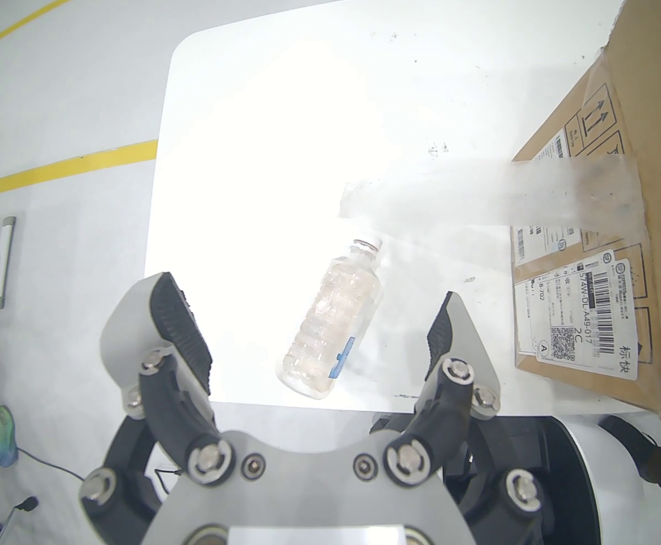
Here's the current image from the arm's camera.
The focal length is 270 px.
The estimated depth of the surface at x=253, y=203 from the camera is 358 mm.
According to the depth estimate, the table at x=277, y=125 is 374 mm from the camera.
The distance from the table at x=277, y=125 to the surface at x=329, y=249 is 199 mm.
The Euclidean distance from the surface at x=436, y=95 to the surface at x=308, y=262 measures 278 mm.
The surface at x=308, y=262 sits 336 mm from the camera.
